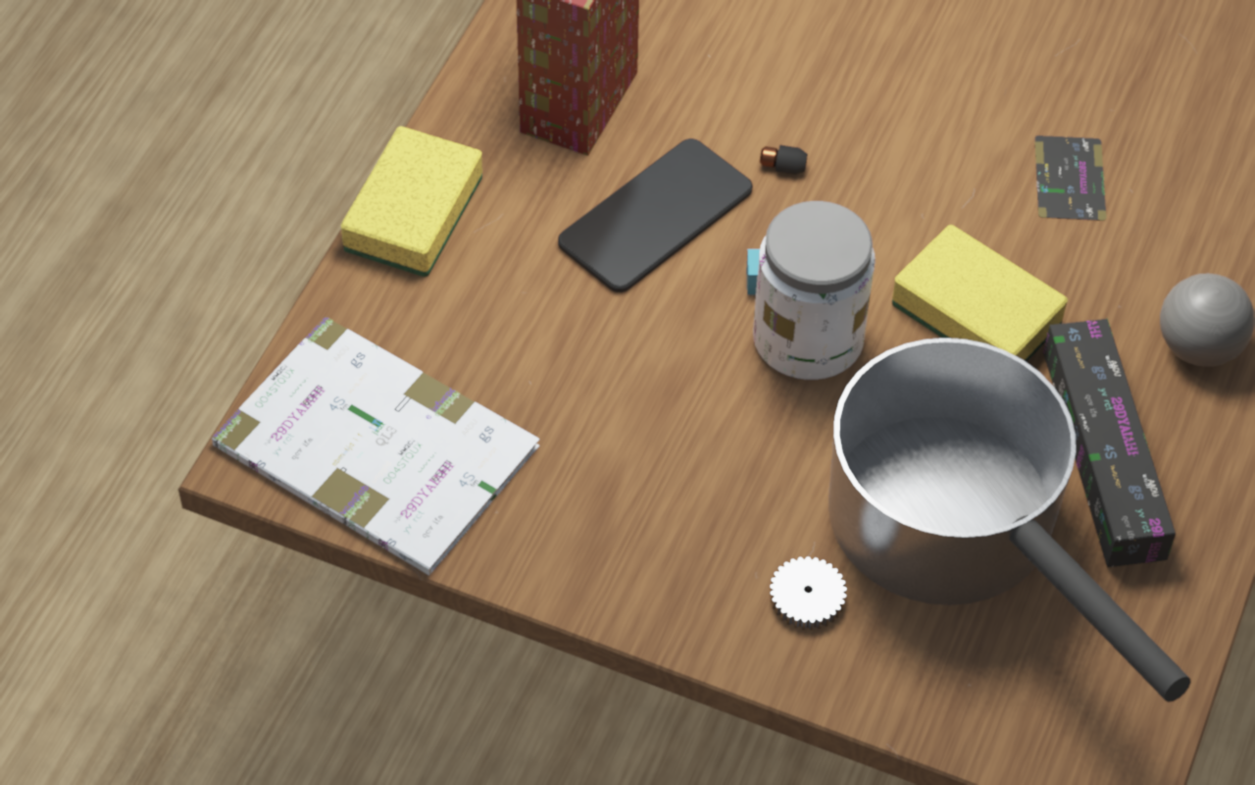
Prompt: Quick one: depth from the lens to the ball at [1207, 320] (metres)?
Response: Somewhere near 1.99 metres.

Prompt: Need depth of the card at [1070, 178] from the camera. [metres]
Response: 2.15 metres, roughly.

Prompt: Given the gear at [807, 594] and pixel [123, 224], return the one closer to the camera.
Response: The nearer one is the gear at [807, 594].

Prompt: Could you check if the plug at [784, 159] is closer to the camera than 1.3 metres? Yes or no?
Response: No

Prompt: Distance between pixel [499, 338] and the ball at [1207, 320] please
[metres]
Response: ~0.53 metres

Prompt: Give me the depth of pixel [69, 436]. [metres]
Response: Around 2.85 metres.

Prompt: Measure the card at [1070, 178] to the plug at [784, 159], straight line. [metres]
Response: Just about 0.23 metres.

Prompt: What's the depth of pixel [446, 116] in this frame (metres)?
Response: Looks like 2.18 metres.

